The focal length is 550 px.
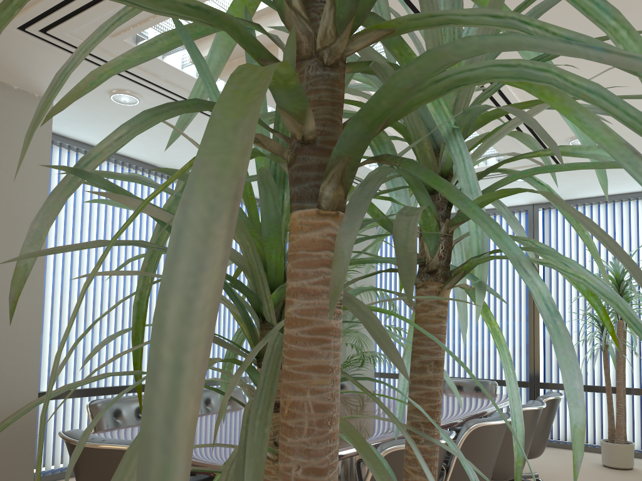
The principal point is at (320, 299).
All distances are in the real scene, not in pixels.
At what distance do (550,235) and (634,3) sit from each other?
449 cm

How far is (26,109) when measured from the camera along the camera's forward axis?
13.2ft

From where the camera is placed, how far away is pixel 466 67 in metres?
0.40

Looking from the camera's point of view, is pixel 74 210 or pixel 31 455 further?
pixel 74 210

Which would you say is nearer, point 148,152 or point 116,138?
point 116,138

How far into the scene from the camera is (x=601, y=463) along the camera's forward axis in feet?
19.4

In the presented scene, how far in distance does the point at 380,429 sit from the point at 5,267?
9.23 feet

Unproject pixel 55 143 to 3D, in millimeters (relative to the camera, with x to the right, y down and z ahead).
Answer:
(-2377, -1394, 4949)

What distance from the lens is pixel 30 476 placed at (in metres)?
3.98

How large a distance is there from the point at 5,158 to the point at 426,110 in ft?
13.4

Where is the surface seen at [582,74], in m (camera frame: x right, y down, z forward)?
(1.70, -1.46, 3.59)

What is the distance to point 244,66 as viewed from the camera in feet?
1.02

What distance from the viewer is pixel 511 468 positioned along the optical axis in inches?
150

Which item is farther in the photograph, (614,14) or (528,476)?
(528,476)

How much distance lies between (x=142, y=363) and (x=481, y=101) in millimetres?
5577

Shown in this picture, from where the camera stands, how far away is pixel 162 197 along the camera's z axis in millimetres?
5950

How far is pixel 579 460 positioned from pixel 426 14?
428mm

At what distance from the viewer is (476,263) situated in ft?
1.92

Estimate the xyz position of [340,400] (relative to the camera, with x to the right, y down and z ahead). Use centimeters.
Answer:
(17, 88, 479)

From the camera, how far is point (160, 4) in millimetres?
418

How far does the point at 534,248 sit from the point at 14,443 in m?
4.20

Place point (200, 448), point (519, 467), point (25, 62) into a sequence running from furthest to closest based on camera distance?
point (25, 62) → point (200, 448) → point (519, 467)

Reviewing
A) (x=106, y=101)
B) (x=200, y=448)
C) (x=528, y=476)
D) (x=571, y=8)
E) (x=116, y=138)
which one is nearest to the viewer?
(x=116, y=138)
